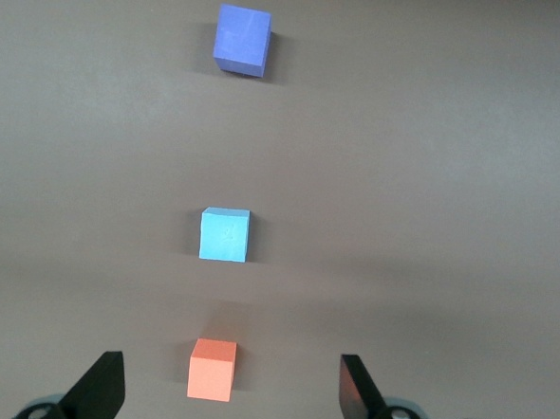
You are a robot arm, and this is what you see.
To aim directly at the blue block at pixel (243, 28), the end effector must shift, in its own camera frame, up.
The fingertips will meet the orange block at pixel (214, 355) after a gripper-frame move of 5.1 cm to the left, 16.1 cm down and 34.0 cm forward.
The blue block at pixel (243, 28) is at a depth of 43.1 cm.
